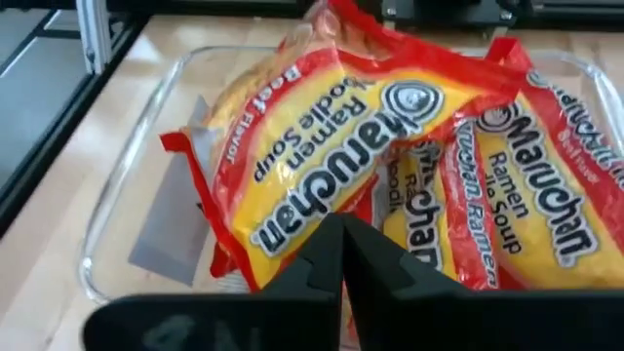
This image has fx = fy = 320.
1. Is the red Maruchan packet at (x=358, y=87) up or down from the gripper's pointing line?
Move the gripper up.
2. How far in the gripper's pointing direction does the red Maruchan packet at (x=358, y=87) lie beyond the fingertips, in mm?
38 millimeters along the approach axis.
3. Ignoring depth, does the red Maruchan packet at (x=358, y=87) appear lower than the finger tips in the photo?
No.
